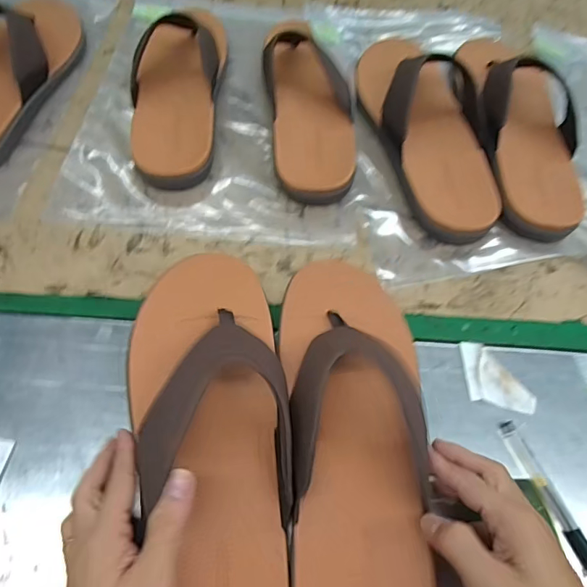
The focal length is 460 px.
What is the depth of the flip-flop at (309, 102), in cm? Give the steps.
Endpoints: (299, 21), (321, 205)
Physical span ≈ 21.0 cm
Span in pixels = √((321 - 299)² + (205 - 21)²) = 185 px
Distance = focal length · physical span / span in pixels = 460 · 21.0 / 185 = 52.2 cm
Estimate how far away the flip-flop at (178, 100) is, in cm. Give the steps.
Endpoints: (187, 10), (160, 189)
Physical span ≈ 19.6 cm
Span in pixels = √((187 - 160)² + (189 - 10)²) = 181 px
Distance = focal length · physical span / span in pixels = 460 · 19.6 / 181 = 49.8 cm
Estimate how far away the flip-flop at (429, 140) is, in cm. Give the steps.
Endpoints: (386, 38), (484, 236)
Physical span ≈ 24.5 cm
Span in pixels = √((484 - 386)² + (236 - 38)²) = 221 px
Distance = focal length · physical span / span in pixels = 460 · 24.5 / 221 = 51.0 cm
